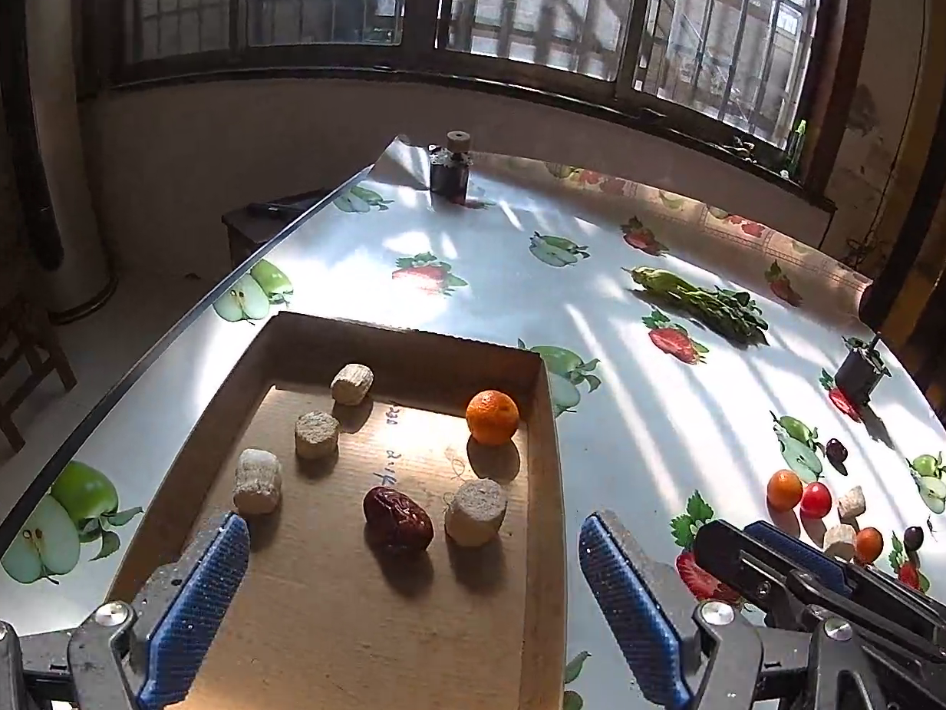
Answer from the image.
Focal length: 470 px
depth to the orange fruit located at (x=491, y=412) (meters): 0.294
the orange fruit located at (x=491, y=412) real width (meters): 0.034
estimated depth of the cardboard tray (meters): 0.189
